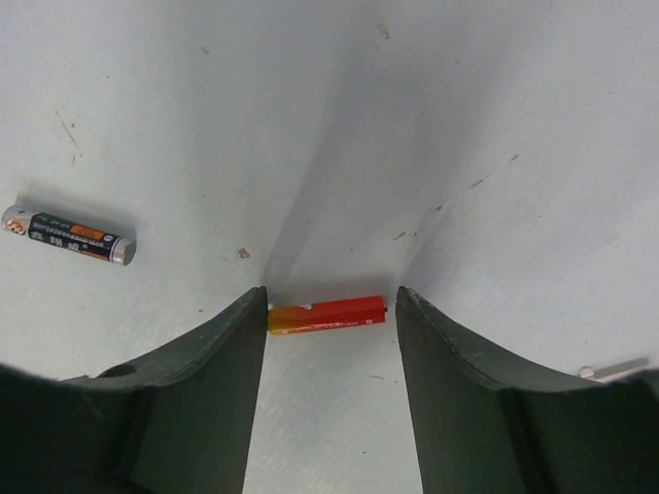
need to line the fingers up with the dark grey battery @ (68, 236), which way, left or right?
left

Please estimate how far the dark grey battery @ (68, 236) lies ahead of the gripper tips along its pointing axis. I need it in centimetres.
0.9

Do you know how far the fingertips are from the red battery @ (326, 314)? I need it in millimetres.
7

